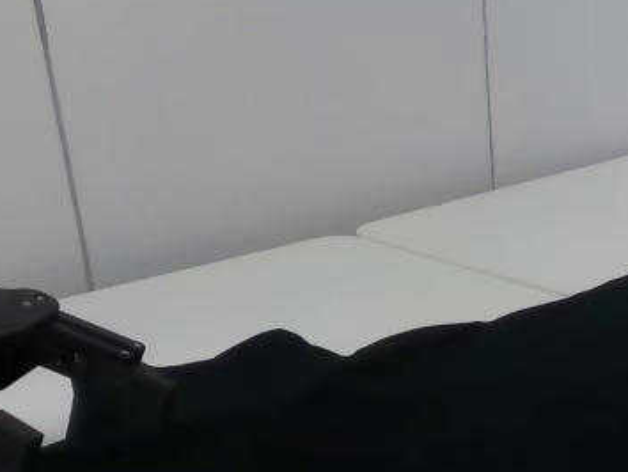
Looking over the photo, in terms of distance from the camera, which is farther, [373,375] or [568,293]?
[568,293]

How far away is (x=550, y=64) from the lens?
3.333 ft

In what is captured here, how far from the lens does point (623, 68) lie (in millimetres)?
1050

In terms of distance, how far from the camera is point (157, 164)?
2.865 feet

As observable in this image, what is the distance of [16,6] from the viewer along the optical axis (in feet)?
2.647

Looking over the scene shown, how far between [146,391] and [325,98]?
1.644 ft

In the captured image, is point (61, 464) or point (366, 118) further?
point (366, 118)

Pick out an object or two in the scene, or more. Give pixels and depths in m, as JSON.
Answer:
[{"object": "shirt", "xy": [471, 433], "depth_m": 0.485}]

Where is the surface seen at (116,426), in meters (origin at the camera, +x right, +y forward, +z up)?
(-0.097, 0.528, -0.094)

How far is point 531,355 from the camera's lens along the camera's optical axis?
1.866 feet

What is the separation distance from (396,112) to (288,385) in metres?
0.450

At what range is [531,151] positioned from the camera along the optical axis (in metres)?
1.028

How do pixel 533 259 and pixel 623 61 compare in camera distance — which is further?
pixel 623 61

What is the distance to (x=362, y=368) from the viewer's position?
0.573 metres

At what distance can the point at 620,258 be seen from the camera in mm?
735

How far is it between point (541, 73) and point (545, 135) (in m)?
0.059

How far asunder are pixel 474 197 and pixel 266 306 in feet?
1.019

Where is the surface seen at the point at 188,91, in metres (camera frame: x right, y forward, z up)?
(-0.100, 0.873, 0.116)
